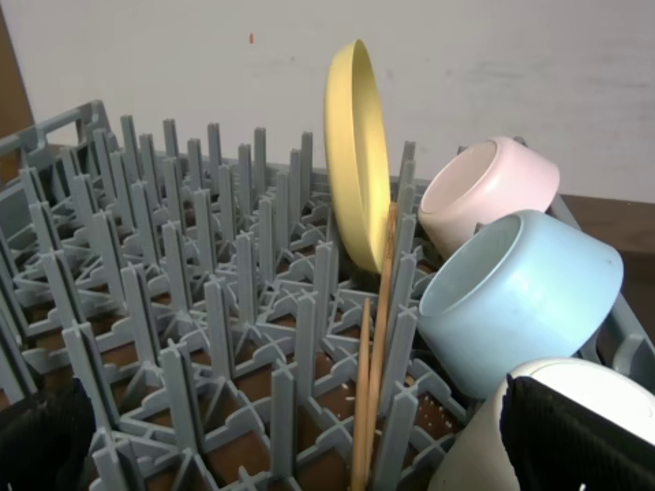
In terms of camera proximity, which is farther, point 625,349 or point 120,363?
point 120,363

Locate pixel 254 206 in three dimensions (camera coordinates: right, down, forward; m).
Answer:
(-0.082, -0.043, 0.490)

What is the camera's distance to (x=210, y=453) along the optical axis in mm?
249

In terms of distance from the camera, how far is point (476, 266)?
0.262m

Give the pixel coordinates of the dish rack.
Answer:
(179, 340)

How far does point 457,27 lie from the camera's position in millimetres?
516

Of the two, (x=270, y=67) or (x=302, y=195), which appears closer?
(x=302, y=195)

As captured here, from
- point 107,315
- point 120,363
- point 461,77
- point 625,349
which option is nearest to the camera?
point 625,349

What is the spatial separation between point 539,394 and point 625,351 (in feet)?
0.554

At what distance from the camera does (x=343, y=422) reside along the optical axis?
10.03 inches

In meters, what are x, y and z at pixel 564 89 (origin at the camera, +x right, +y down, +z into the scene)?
(0.274, -0.182, 0.536)

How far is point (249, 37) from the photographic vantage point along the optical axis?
54.4cm

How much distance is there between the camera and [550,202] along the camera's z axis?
34.0cm

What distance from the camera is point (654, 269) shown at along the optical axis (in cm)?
45.8

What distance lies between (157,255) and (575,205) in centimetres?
50.2

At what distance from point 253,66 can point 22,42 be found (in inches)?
13.02

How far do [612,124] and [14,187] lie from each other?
2.162ft

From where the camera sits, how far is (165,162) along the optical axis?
45.7 centimetres
